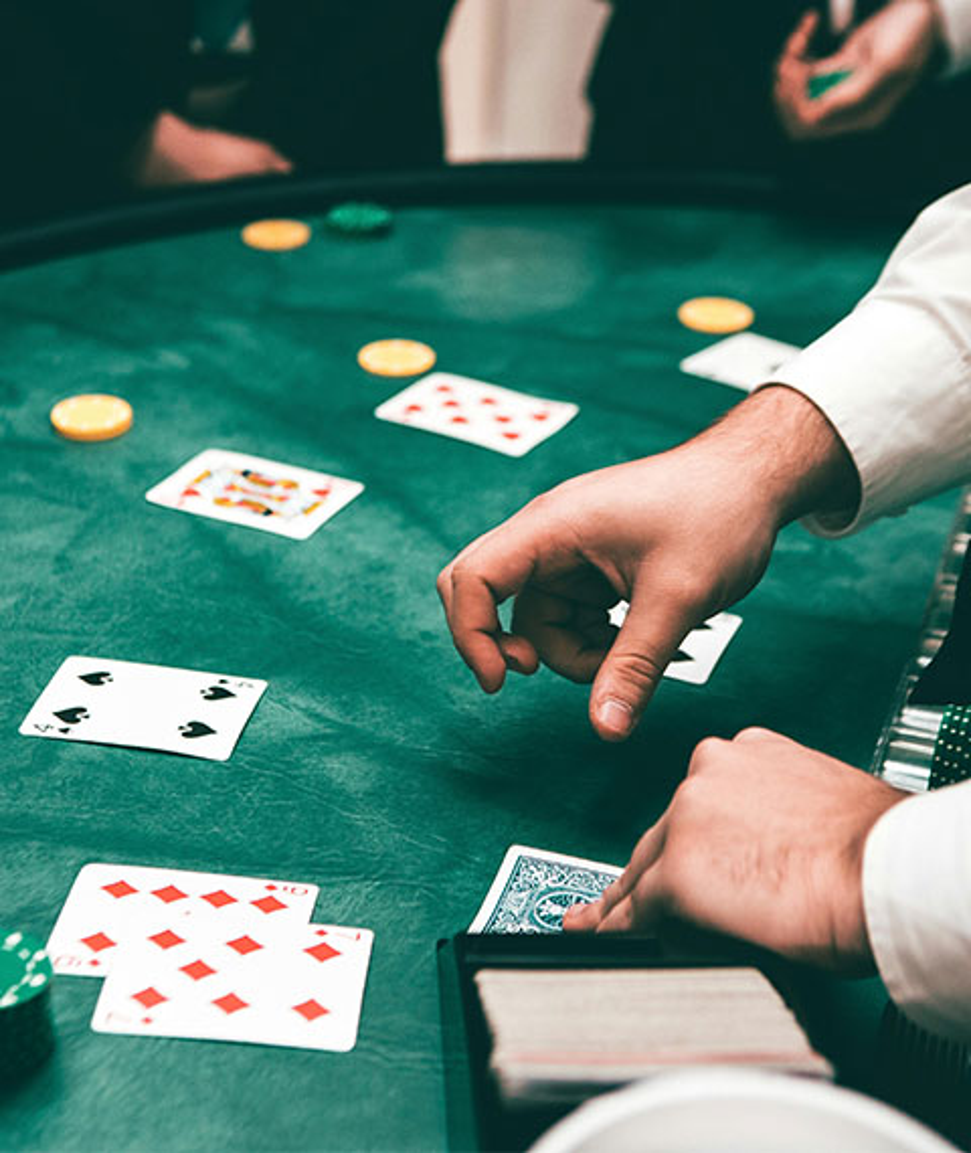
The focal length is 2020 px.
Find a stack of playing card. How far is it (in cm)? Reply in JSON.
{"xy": [634, 1028], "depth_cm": 55.7}
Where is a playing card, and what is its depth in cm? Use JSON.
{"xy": [241, 988], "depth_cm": 65.5}
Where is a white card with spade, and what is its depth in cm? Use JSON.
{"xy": [144, 706], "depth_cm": 78.3}
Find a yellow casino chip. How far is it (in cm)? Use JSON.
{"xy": [92, 417], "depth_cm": 99.7}
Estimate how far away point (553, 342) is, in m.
1.141
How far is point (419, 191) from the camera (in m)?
1.339
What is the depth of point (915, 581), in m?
0.911
